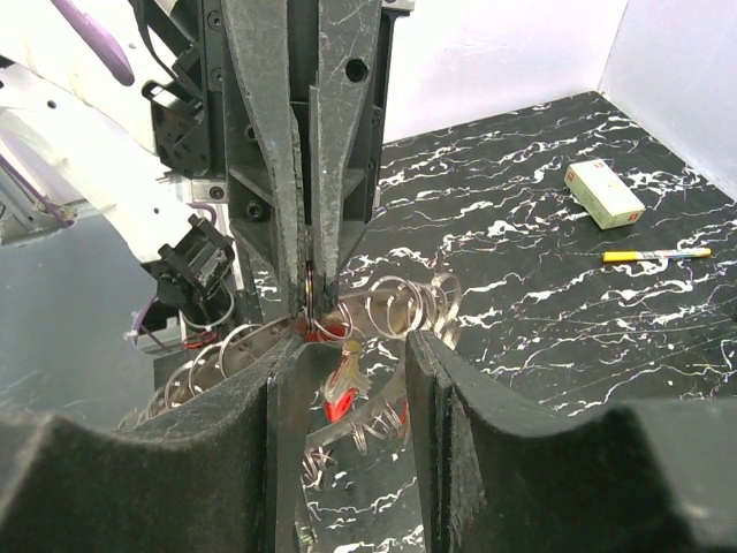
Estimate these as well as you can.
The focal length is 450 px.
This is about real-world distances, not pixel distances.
The point at <241, 53> and the point at <122, 416> sit about 49.6 centimeters from each other.
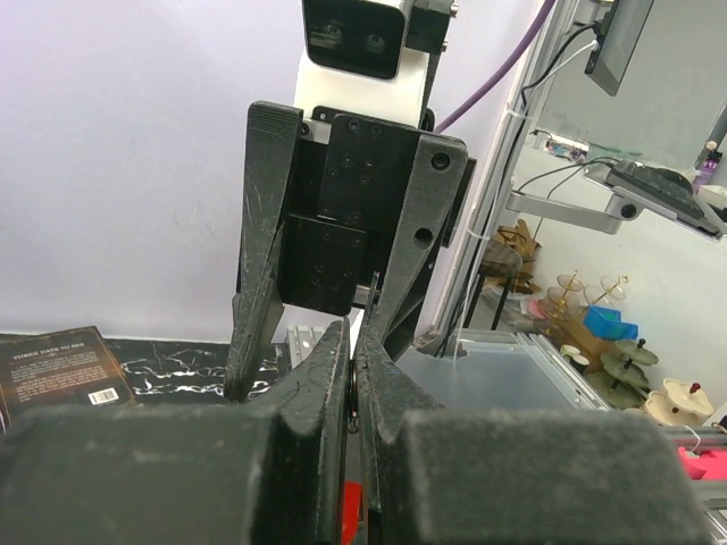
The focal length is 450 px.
The point at <500, 304> and the point at <114, 133> sit about 190.6 centimeters from each other.
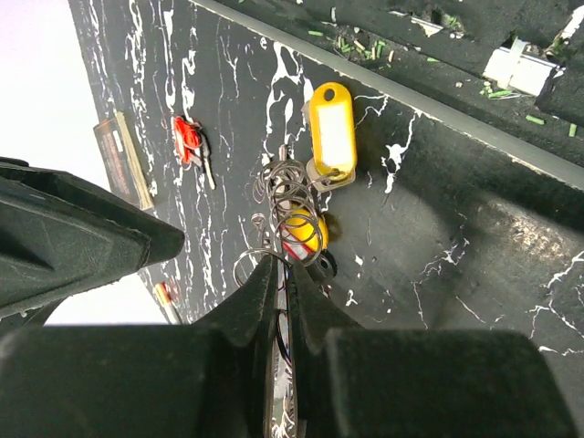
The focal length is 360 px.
The point at <174, 309> and the point at <486, 134> sit about 67.4 centimeters from each other.
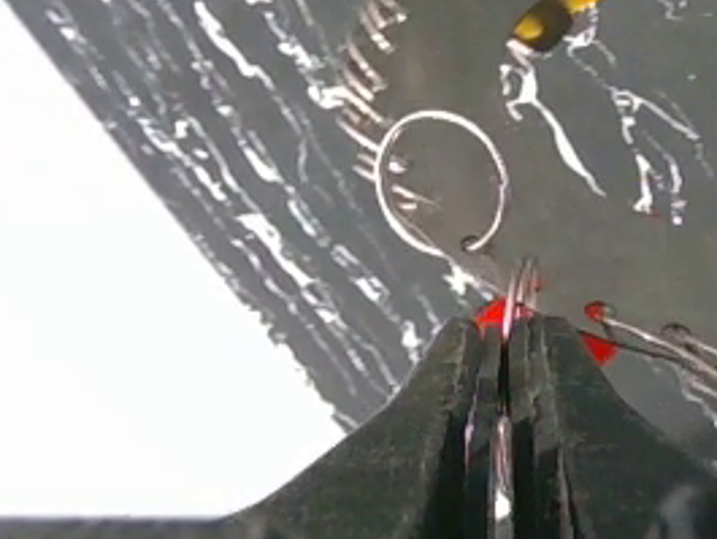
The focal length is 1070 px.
The point at <664, 399> and the point at <455, 112> sit about 36.3 centimeters from each other.
